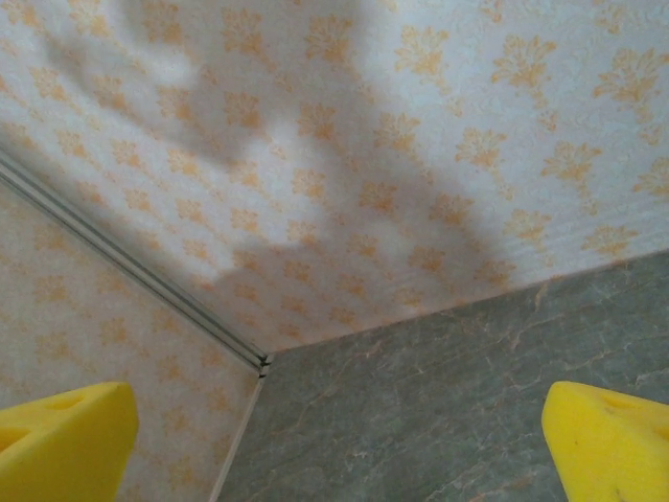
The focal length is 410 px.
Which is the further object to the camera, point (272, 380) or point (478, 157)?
point (272, 380)

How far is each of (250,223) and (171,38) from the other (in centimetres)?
27.2

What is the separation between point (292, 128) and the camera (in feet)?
1.628

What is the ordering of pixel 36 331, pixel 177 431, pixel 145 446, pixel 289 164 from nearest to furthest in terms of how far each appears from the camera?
pixel 289 164, pixel 36 331, pixel 145 446, pixel 177 431

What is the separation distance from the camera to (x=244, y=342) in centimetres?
89.2

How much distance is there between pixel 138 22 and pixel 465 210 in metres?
0.438

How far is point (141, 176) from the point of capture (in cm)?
62.4

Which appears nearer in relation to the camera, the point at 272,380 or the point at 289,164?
the point at 289,164

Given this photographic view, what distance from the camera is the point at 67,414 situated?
73mm

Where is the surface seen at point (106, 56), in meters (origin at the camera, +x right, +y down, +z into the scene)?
(-0.284, -0.232, 0.494)

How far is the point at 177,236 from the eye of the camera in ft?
2.320

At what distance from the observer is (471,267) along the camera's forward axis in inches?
22.58

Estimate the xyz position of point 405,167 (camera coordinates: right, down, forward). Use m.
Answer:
(0.080, -0.096, 0.492)

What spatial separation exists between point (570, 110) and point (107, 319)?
765 mm

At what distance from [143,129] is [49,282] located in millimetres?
329

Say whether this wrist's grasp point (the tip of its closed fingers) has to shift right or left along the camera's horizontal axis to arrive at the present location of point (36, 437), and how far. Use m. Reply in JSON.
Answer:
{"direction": "left", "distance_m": 0.050}

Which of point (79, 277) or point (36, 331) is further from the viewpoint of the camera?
point (79, 277)

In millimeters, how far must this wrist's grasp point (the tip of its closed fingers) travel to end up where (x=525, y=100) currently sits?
402

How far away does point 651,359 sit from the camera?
1.321 feet

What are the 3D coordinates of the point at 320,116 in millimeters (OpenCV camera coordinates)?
(-21, -152, 475)

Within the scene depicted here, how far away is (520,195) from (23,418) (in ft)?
1.617

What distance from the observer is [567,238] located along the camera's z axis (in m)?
0.499

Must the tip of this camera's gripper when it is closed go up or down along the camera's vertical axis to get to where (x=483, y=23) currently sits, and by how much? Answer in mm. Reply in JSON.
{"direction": "up", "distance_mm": 237}

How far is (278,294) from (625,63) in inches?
23.13

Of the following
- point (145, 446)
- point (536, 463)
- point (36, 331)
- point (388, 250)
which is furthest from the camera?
point (145, 446)

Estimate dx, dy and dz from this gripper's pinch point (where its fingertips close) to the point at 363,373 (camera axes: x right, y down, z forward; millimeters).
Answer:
(39, 167, 560)

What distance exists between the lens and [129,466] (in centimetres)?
67.9
